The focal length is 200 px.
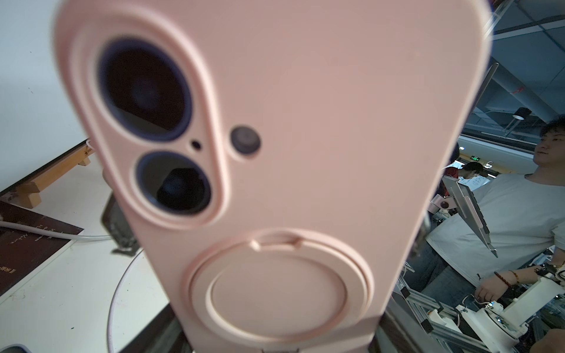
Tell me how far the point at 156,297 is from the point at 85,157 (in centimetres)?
33.7

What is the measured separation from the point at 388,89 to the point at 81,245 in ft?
1.581

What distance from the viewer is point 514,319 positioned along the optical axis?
2.244ft

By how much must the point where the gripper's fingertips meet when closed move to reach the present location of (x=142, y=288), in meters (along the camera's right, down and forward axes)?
(-0.231, 0.126, 0.235)

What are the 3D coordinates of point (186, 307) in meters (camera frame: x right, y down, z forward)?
(-0.029, 0.039, 0.062)

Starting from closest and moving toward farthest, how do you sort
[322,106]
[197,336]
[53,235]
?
1. [322,106]
2. [197,336]
3. [53,235]

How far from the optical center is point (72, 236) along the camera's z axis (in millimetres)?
321

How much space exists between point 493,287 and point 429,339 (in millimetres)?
1173

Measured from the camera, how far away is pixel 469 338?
66.6cm

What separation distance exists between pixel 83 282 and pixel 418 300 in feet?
3.069

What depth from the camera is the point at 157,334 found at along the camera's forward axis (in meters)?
0.063

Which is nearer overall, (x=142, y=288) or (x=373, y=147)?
(x=373, y=147)

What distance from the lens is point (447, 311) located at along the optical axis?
74.4 cm

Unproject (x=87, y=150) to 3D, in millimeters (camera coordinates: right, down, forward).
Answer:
(-434, -52, 445)

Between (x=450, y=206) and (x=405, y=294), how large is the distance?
330 millimetres

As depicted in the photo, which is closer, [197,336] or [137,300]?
[197,336]

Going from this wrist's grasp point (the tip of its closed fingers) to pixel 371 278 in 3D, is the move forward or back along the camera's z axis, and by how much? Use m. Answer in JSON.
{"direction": "back", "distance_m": 0.040}

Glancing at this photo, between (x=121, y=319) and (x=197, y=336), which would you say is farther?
(x=121, y=319)

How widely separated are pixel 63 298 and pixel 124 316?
0.266 feet

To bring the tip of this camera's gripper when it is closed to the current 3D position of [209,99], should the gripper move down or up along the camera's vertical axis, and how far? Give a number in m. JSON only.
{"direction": "up", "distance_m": 0.064}

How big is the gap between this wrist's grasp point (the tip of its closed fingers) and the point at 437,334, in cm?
82.5

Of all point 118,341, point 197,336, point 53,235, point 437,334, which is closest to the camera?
point 197,336

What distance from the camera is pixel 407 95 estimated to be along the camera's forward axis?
39 millimetres

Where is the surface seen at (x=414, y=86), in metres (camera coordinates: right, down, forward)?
(0.026, -0.016, 0.039)

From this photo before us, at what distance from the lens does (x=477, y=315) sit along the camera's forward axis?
732mm

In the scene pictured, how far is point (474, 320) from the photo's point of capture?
724 mm

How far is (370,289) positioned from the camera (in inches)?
2.22
